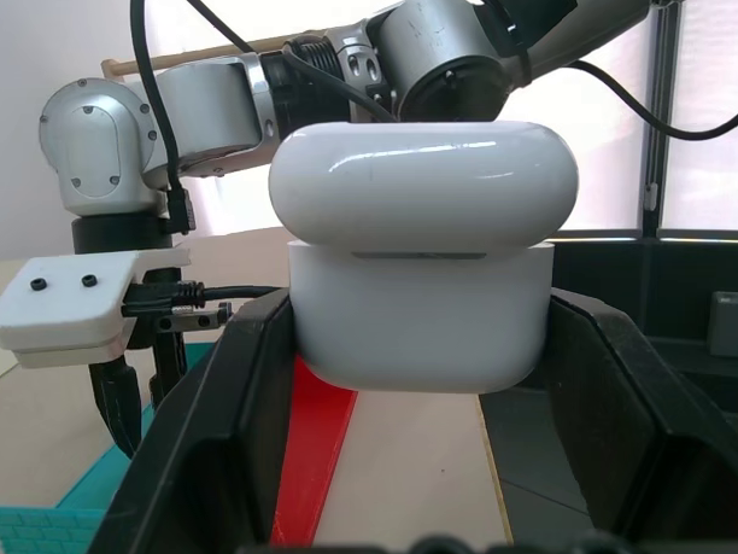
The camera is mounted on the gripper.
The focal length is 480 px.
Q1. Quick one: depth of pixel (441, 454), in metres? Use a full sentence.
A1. From the lens, pixel (441, 454) is about 0.237 metres away.

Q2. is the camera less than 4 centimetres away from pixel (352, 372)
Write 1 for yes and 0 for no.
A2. 0

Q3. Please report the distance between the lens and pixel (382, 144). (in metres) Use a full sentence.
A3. Relative to the camera, pixel (382, 144) sits at a depth of 0.075 metres.

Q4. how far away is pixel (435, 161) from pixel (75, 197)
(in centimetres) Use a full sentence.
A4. A straight line from pixel (75, 197) to pixel (435, 161) would be 22.0 centimetres long.

